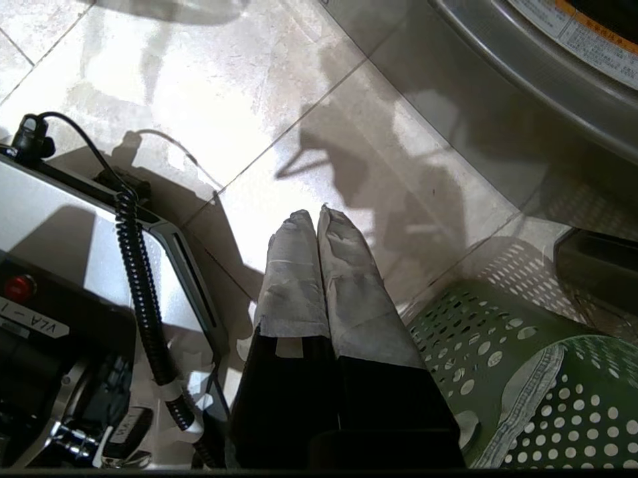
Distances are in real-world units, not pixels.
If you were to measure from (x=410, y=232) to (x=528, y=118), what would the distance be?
11.53 inches

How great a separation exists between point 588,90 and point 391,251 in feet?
1.23

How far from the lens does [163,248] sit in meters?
0.45

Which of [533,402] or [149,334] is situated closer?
[149,334]

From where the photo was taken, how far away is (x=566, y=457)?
1.906ft

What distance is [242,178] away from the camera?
63.2cm

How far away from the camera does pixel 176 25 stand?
586mm

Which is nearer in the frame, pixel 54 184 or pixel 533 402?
pixel 54 184

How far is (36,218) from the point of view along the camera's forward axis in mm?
415

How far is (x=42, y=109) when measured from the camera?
24.36 inches

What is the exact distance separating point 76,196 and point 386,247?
0.42 meters

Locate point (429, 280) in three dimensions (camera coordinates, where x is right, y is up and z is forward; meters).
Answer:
(0.165, -0.063, 0.666)

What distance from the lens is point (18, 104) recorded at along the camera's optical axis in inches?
24.35

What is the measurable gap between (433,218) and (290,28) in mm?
334

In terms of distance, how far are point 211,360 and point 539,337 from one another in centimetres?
33.7

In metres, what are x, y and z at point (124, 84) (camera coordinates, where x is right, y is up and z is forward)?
(-0.283, 0.225, 0.605)

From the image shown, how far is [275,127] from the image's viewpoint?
0.61 metres

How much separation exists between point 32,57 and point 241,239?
0.41 meters

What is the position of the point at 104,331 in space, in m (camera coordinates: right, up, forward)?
(-0.234, -0.101, 0.450)

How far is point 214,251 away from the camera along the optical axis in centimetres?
66.3

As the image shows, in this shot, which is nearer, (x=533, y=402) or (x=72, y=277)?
(x=72, y=277)
